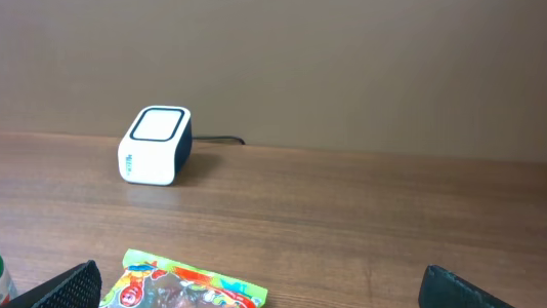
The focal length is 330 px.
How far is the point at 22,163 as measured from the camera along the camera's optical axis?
0.551 metres

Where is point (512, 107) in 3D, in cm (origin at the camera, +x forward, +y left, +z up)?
(56.3, -39.6, 7.7)

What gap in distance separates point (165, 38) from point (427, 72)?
17.45 inches

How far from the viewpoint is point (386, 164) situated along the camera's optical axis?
576 millimetres

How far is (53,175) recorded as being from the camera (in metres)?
0.517

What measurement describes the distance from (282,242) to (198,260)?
0.319 feet

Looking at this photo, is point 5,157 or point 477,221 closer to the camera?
point 477,221

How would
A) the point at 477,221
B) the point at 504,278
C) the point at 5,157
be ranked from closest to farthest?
the point at 504,278
the point at 477,221
the point at 5,157

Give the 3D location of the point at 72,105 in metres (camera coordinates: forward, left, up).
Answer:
(0.642, 0.400, 0.097)

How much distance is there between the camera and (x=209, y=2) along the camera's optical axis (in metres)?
0.535

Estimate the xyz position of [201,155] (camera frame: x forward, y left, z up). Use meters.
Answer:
(0.588, 0.129, -0.003)

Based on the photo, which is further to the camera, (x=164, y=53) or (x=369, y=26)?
(x=164, y=53)

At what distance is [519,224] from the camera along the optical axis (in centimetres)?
43.3

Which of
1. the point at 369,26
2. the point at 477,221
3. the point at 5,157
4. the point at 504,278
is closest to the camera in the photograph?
the point at 504,278

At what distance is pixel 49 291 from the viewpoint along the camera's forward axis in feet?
0.235

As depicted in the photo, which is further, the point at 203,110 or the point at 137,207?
the point at 203,110

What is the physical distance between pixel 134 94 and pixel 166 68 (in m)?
0.087

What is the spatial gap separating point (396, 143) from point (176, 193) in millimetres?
395

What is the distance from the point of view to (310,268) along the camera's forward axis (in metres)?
0.352

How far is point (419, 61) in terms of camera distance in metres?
0.545

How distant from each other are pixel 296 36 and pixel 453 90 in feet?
0.902

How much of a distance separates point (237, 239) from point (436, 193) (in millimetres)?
304

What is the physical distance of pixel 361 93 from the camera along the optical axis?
1.896 ft
